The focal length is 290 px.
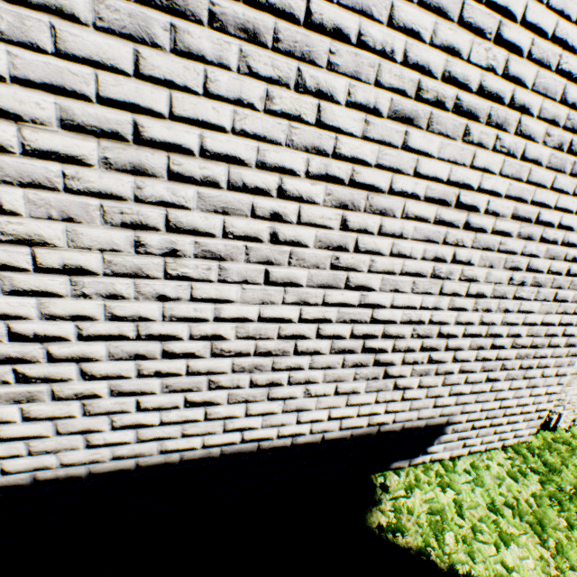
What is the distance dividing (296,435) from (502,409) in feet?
7.33

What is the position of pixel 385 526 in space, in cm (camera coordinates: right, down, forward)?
(75, 185, 224)

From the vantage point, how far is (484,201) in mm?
1862

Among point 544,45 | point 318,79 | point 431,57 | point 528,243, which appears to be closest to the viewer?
point 318,79

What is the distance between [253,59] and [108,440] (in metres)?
2.09

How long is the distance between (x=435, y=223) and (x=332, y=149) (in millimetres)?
836

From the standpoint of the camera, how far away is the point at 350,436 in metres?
2.32

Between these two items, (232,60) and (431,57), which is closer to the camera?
(232,60)

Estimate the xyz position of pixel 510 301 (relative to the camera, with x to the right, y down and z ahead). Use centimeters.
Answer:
(178, 10, 231)

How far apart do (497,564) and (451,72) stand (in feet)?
11.2

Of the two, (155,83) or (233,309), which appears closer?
(155,83)

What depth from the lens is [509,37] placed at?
1.52m

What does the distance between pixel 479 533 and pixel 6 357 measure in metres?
3.53

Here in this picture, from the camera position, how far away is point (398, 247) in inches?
70.4

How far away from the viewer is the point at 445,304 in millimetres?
2098

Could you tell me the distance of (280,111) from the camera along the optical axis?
1.31 m

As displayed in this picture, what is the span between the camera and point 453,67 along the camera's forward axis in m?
1.48

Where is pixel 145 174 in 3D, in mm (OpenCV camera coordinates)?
(-616, -492, 1244)

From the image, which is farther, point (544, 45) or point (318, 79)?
point (544, 45)

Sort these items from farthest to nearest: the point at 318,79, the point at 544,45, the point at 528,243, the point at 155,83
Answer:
the point at 528,243 → the point at 544,45 → the point at 318,79 → the point at 155,83

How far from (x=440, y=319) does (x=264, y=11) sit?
2.07m

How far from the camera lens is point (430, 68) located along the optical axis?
1.45 metres

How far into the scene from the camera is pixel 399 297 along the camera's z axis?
1938 mm
